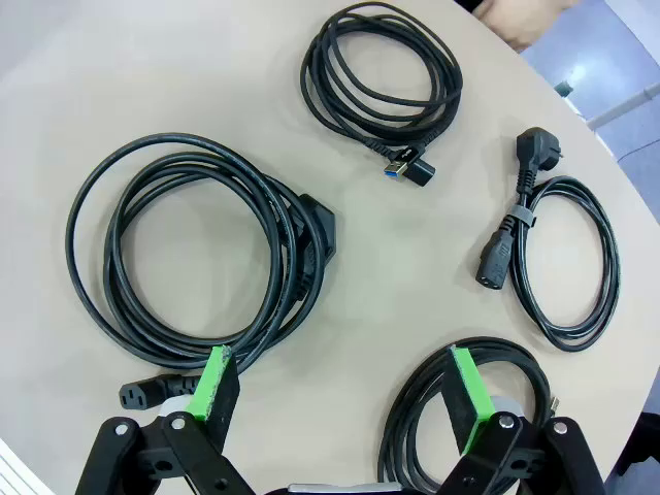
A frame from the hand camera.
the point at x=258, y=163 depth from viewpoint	257 mm
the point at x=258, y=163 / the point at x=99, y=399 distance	207 mm
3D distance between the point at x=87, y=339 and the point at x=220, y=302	105 mm
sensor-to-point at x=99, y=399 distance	216 mm
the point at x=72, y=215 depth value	209 mm
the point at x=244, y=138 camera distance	258 mm
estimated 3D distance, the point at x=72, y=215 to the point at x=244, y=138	135 mm
